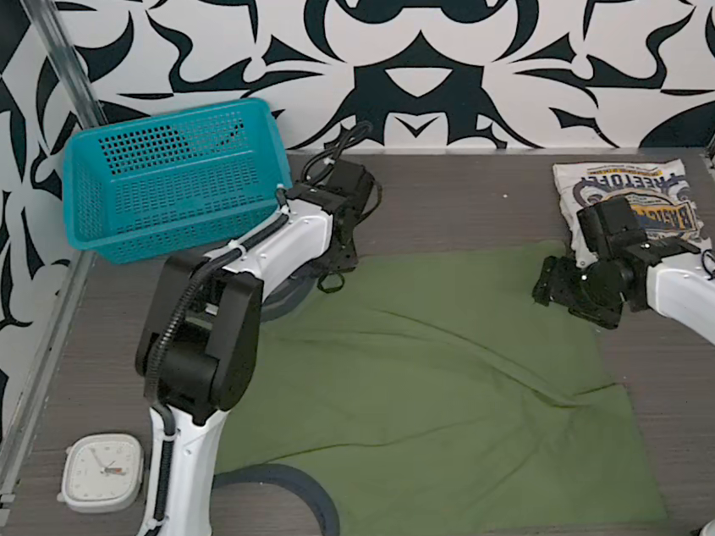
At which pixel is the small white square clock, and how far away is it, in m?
(101, 473), 0.824 m
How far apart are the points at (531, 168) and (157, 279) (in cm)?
86.5
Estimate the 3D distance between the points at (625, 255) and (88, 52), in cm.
94.3
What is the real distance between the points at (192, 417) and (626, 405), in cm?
61.4
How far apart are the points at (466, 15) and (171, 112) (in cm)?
55.2
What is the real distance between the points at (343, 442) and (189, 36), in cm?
71.1
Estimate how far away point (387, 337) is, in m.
0.979
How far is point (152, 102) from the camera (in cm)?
117.8
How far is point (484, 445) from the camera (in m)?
0.871
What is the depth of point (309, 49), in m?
1.111
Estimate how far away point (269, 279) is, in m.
0.643
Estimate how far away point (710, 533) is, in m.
0.650
